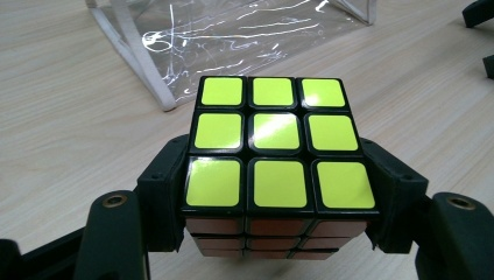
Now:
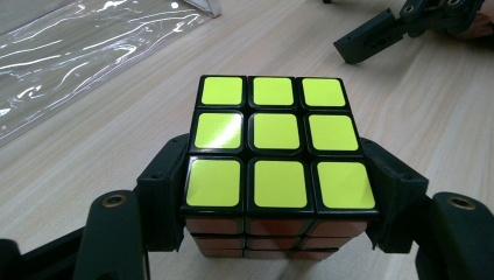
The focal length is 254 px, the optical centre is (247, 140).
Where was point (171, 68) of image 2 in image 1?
[338, 57]
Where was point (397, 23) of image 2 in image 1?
moved
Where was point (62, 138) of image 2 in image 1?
hidden
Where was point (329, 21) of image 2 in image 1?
[471, 42]
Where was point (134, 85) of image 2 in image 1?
[312, 63]
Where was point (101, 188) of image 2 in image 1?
hidden
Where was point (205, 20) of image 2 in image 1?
[360, 26]
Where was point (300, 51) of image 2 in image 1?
[443, 62]
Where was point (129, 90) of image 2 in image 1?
[309, 66]
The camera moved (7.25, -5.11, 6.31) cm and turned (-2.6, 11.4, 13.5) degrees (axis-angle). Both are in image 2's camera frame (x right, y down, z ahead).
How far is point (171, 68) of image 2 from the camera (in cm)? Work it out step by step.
Same point in image 1: (338, 57)
Lens distortion: small
Without the rotation = (338, 57) rotated by (2.6, -11.4, -13.5) degrees = (263, 35)
Parallax in x = 263 - 171 = 92 px
Pixels from centre = 263 - 247 = 16 px
Depth = (focal length * move right - pixels from centre * move ahead) / parallax = (254 * 7.25 - 16 * 6.31) / 92 = (1841.5 - 100.96) / 92 = 1740.54 / 92 = 18.9 cm
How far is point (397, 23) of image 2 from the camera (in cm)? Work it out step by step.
Same point in image 1: it moved, so can't triangulate
Estimated depth: about 16.6 cm
